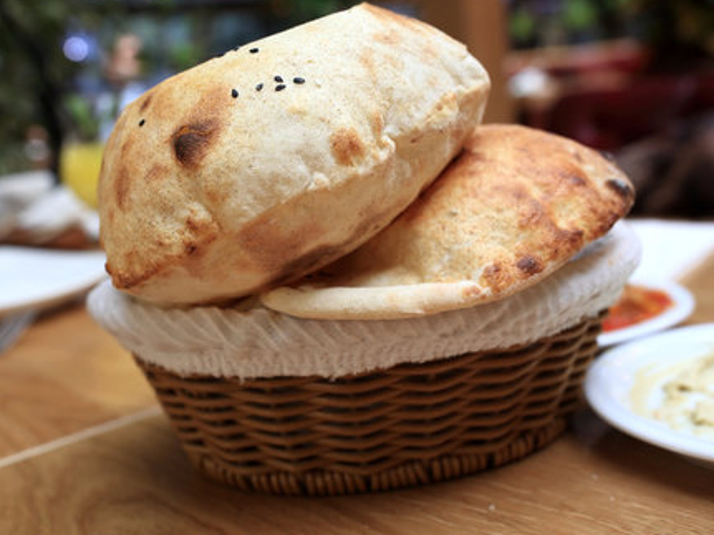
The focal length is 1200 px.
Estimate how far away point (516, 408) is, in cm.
53.7
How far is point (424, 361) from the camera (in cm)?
50.9
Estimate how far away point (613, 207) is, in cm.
52.9
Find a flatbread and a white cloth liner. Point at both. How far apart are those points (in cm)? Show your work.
Flatbread: at (282, 156), depth ~ 48.4 cm
White cloth liner: at (361, 337), depth ~ 49.5 cm
Offset across the image ~ 8.1 cm
Depth offset = 49.5 - 48.4 = 1.1 cm
Straight-line distance = sqrt(offset across the image**2 + depth offset**2) = sqrt(8.1**2 + 1.1**2) = 8.2 cm
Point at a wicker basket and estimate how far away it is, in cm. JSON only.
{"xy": [378, 419], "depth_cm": 52.6}
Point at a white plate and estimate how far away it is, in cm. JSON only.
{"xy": [655, 322], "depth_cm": 65.9}
